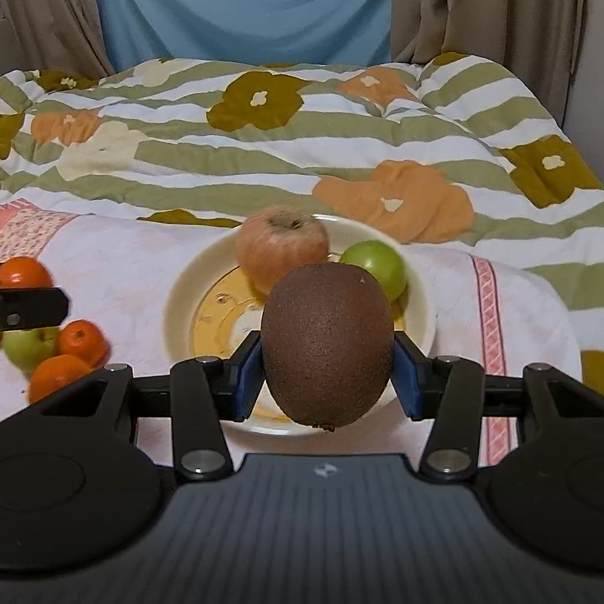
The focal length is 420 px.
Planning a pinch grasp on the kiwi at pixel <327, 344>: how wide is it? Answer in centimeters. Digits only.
4.1
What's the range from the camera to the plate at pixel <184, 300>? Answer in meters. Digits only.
0.312
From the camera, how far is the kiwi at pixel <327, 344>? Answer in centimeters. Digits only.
11.8
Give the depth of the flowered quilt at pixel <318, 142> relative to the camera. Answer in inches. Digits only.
32.8
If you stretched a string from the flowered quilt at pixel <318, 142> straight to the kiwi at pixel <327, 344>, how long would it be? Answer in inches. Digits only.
29.6
